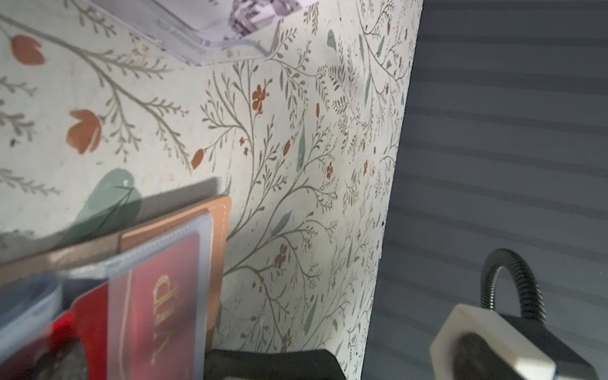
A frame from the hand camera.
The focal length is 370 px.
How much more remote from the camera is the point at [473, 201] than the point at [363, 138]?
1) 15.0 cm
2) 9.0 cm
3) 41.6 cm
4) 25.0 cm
4
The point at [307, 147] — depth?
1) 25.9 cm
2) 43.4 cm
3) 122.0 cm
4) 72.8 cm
1
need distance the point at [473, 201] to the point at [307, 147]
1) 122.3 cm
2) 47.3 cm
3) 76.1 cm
2
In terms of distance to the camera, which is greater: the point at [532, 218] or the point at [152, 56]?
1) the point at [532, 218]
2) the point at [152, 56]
1
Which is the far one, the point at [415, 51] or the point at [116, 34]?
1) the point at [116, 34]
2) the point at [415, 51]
2
